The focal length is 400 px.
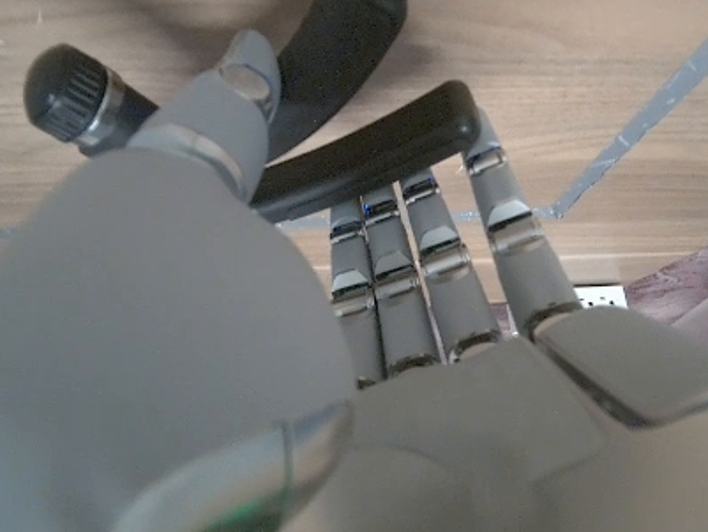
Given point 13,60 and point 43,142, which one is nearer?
point 13,60

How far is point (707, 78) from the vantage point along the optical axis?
19.1cm

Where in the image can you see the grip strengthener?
(354, 145)

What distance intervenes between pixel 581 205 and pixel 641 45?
0.497 ft

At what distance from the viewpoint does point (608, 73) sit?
187 mm

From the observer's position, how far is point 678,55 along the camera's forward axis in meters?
0.178

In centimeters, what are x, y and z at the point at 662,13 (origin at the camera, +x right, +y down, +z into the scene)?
(13.0, -9.7, 15.9)

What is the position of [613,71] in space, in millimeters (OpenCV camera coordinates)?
(127, -87, 186)

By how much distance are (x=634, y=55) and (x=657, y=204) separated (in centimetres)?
18.1

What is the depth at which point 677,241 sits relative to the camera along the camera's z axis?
383 mm

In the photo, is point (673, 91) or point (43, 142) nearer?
point (673, 91)

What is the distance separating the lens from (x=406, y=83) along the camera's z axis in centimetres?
19.2

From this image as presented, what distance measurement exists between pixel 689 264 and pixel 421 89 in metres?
0.530

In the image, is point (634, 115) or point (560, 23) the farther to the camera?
point (634, 115)

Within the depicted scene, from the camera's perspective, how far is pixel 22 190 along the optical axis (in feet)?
0.868

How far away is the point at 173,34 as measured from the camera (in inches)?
6.60

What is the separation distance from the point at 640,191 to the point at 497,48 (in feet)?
0.653

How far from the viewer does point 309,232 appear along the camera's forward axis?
1.087 feet
